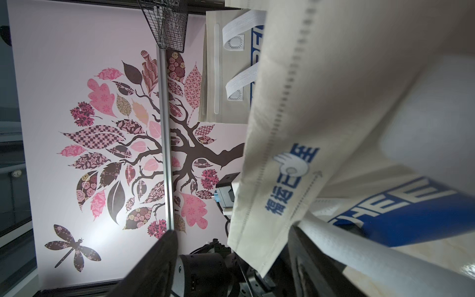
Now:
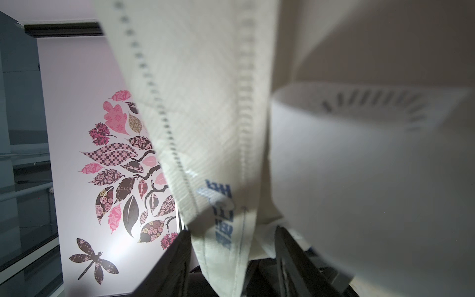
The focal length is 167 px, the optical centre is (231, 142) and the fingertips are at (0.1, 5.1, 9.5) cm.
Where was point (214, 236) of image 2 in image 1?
[264, 204]
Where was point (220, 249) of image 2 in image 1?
[266, 216]
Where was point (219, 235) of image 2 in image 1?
[272, 202]
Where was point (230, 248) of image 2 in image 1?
[281, 213]
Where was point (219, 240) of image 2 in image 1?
[269, 207]
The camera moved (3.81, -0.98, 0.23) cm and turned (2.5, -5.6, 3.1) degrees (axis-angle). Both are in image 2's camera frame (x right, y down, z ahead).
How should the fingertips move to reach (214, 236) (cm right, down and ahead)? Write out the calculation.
Same point in image 1: (264, 204)
Lens distortion: small
Without the rotation = (264, 204) rotated by (-2.5, 5.6, -3.1) degrees = (286, 212)
Shift in x = 286 - 214 = 72 px
Pixels from centre = 286 - 231 = 55 px
Depth = (focal length * move right - pixels from centre * move ahead) / shift = (167 * 3.81 - 55 * 0.23) / 72 = (636.27 - 12.65) / 72 = 623.62 / 72 = 8.7 cm
Right of the camera ~ -0.9 cm
Down from the camera ~ 4.5 cm
From the fingertips = (right, down, depth) - fingertips = (-0.9, 4.5, 8.7) - (0.1, 5.1, 9.5) = (-1.0, -0.6, -0.8) cm
Between the fingers? yes
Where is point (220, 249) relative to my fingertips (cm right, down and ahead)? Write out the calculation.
Same point in image 1: (266, 216)
Lens distortion: small
Without the rotation = (266, 216) rotated by (-2.5, 5.6, -3.1) degrees = (289, 225)
Shift in x = 289 - 220 = 69 px
Pixels from centre = 289 - 231 = 58 px
Depth = (focal length * move right - pixels from centre * move ahead) / shift = (167 * 3.81 - 58 * 0.23) / 69 = (636.27 - 13.34) / 69 = 622.93 / 69 = 9.0 cm
Right of the camera ~ -0.6 cm
Down from the camera ~ 5.4 cm
From the fingertips = (right, down, depth) - fingertips = (-0.6, 5.4, 9.0) - (0.1, 5.1, 9.5) = (-0.7, 0.3, -0.5) cm
Between the fingers? yes
